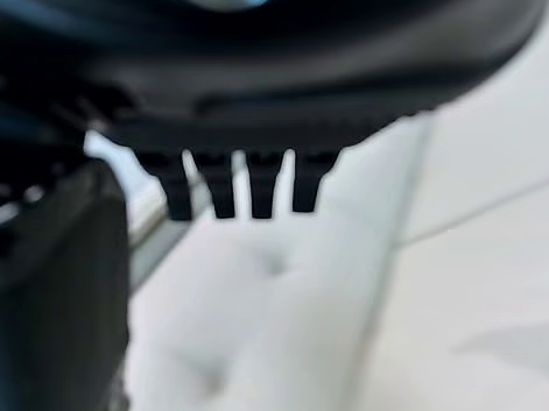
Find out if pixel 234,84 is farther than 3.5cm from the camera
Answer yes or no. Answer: yes
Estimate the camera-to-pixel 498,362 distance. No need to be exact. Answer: roughly 36cm
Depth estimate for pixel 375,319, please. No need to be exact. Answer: roughly 47cm
